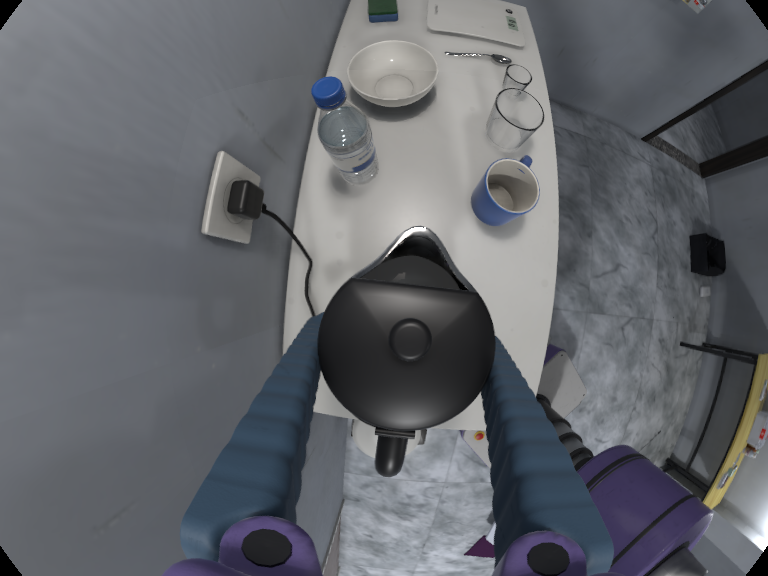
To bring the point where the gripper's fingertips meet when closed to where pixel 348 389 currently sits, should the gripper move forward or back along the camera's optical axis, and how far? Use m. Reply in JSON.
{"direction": "back", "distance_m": 0.124}

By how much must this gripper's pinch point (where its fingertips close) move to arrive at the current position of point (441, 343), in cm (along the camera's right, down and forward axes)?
(1.5, -2.5, -13.2)

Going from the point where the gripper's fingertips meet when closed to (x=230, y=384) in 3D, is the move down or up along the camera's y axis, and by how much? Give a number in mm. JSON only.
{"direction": "down", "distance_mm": 59}

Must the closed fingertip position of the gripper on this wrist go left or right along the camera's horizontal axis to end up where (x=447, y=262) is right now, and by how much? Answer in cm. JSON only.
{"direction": "right", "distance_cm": 2.1}

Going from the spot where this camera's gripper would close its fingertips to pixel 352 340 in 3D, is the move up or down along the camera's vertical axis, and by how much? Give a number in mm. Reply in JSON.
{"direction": "up", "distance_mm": 26}

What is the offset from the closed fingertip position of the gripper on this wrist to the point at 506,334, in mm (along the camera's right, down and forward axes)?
(178, 16, 121)

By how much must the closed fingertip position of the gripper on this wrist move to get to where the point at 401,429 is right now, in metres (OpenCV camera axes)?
(-0.008, 0.038, -0.122)

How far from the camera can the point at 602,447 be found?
1.175 meters

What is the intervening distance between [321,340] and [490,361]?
111mm

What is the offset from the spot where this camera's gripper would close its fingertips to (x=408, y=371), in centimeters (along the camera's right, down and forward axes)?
(-0.5, -0.7, -13.0)

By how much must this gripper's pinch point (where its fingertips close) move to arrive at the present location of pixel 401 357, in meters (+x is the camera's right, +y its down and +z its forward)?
(-0.011, -0.021, -0.148)

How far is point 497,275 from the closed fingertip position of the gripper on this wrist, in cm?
21.5

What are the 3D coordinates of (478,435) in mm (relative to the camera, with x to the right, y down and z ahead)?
(388, 605, 988)

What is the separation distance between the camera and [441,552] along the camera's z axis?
1263 mm

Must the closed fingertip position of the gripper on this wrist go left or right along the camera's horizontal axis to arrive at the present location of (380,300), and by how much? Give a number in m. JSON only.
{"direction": "left", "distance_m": 0.022}

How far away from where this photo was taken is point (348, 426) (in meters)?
1.280

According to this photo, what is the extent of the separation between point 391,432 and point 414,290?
0.099m

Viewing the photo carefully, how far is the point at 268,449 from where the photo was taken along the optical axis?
69mm

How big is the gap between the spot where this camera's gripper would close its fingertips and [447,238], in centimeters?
20.0

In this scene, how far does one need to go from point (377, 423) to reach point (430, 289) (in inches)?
3.83
